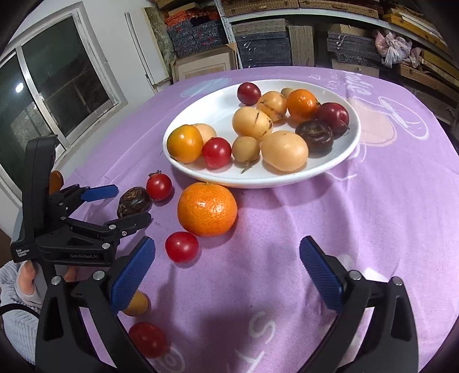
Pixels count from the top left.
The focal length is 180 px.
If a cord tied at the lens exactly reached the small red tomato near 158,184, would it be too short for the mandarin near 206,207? No
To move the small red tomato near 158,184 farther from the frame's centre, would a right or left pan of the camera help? Right
